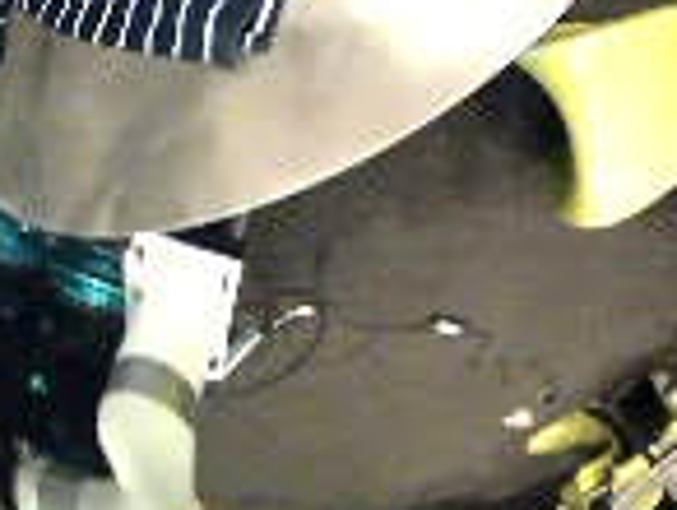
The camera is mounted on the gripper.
(1) Estimate depth: the spot at (x=224, y=210). Give it in meters.
Solution: About 0.33 m
(2) what is distance of the spot at (x=484, y=322) to the camera
Give it in meters.
Solution: About 1.43 m
(3) The spot at (x=289, y=206) is how far from the camera, in meters?
Solution: About 1.16 m
(4) Does the spot at (x=312, y=248) lie beyond 0.6 m of the camera?
Solution: Yes
(5) Depth of the spot at (x=540, y=252) from the viewer, in meters?
Solution: About 1.25 m
(6) Tell me how far it is between the spot at (x=312, y=248) and the spot at (x=540, y=252). Give it in meters.
Solution: About 0.88 m
